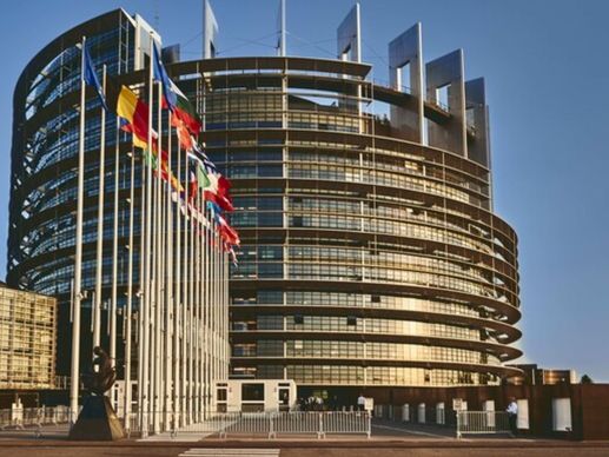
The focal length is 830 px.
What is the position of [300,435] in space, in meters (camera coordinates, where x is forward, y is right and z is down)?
(44.31, -0.19, 10.98)

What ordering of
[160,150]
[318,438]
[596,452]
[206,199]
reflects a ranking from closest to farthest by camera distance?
[596,452] < [318,438] < [160,150] < [206,199]

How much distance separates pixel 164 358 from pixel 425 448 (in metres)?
19.0

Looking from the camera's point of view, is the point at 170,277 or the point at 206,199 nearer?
the point at 170,277

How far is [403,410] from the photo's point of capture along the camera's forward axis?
2601 inches

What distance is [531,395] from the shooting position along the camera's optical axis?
141ft

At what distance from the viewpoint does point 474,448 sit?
36.5m

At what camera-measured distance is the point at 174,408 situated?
165 ft

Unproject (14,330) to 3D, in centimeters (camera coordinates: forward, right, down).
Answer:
(7885, -2753, 968)

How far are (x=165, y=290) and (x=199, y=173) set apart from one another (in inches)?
440

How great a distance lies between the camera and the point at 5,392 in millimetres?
79084

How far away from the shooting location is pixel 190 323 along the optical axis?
2484 inches

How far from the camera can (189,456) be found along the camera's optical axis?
104 ft

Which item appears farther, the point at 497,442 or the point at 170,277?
the point at 170,277

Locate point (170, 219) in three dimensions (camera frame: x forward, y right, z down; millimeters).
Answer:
(50696, -8184, -539)

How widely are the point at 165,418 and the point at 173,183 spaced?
14.9 m

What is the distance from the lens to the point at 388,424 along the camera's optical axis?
200ft

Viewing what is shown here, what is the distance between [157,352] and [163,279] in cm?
995

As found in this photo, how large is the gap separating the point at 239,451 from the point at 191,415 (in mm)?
23547

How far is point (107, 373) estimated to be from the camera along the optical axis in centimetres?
3955

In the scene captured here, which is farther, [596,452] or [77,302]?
[77,302]

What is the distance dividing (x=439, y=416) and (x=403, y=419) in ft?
37.4

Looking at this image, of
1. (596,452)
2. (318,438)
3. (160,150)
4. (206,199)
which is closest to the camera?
(596,452)
